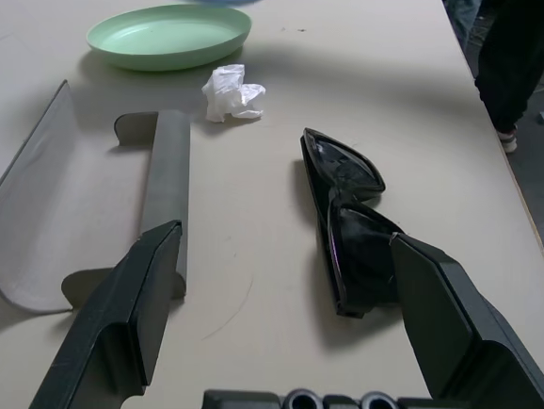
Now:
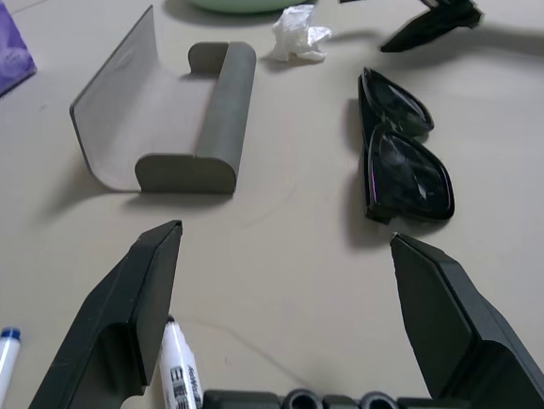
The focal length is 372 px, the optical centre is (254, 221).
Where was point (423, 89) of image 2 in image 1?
[364, 142]
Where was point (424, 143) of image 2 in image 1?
[378, 208]
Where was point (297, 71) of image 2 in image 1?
[234, 131]
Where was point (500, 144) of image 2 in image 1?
[450, 198]
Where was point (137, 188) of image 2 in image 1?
[68, 307]
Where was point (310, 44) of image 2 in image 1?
[244, 104]
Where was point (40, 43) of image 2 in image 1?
out of view
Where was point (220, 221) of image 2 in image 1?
[174, 337]
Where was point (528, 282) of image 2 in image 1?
hidden
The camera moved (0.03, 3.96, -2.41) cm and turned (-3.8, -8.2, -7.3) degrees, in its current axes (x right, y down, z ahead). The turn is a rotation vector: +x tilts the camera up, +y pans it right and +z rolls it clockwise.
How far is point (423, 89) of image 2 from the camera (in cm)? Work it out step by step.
In image 1: (364, 142)
Lens distortion: small
Without the rotation = (364, 142) rotated by (3.8, 8.2, 7.3) degrees = (439, 130)
Shift in y = 130 − 89 = 41 px
Pixels from centre = 130 − 221 = -91 px
Depth = (focal length × move down − pixels from centre × move ahead) ÷ shift = (372 × 3.96 − (-91) × (-2.41)) ÷ 41 = (1473.12 − 219.31) ÷ 41 = 1253.81 ÷ 41 = 30.6 cm
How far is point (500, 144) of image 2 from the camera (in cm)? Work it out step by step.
In image 1: (450, 198)
Lens distortion: small
Without the rotation = (450, 198) rotated by (3.8, 8.2, 7.3) degrees = (528, 201)
Shift in y = 201 − 144 = 57 px
Pixels from centre = 201 − 221 = -20 px
Depth = (focal length × move down − pixels from centre × move ahead) ÷ shift = (372 × 3.96 − (-20) × (-2.41)) ÷ 57 = (1473.12 − 48.2) ÷ 57 = 1424.92 ÷ 57 = 25.0 cm
